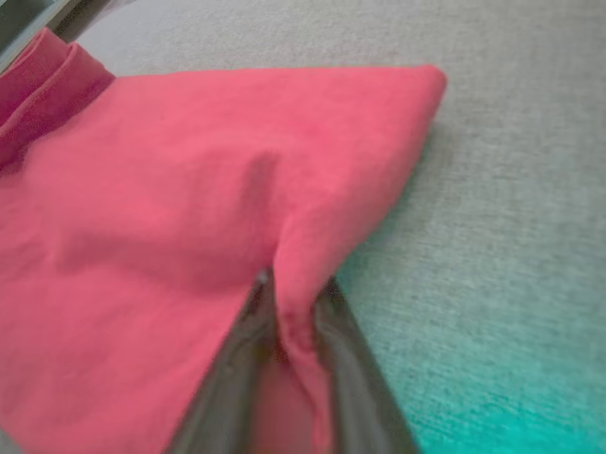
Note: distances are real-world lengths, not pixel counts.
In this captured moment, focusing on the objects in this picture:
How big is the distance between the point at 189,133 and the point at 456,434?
127mm

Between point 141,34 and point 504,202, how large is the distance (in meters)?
0.322

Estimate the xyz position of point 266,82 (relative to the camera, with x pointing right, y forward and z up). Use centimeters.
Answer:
(-1.5, 12.8, 5.7)

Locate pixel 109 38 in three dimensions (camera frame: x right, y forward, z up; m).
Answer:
(-0.203, 0.326, 0.198)

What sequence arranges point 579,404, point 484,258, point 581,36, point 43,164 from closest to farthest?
point 579,404, point 484,258, point 581,36, point 43,164

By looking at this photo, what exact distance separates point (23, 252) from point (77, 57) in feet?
0.316

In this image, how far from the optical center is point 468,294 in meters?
0.082

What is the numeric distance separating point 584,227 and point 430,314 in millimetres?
43

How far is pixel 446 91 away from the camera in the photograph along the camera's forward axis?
0.373 ft

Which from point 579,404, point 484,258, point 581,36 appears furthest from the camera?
point 581,36

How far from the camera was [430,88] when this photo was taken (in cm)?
10.3

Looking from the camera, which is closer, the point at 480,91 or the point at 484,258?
the point at 484,258

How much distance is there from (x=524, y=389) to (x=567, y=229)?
42 millimetres

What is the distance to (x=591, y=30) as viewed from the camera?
0.342 feet

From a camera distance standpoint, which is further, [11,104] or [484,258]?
[11,104]

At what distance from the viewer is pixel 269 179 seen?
98 mm

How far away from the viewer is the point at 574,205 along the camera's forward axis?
0.268ft

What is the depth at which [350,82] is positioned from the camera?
0.115 meters

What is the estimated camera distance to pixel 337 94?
11.4 centimetres

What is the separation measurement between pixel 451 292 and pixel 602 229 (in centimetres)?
3.8

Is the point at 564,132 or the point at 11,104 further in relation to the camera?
the point at 11,104

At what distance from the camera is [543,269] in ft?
0.255

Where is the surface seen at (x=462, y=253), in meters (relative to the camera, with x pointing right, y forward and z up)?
(0.044, 0.087, -0.007)
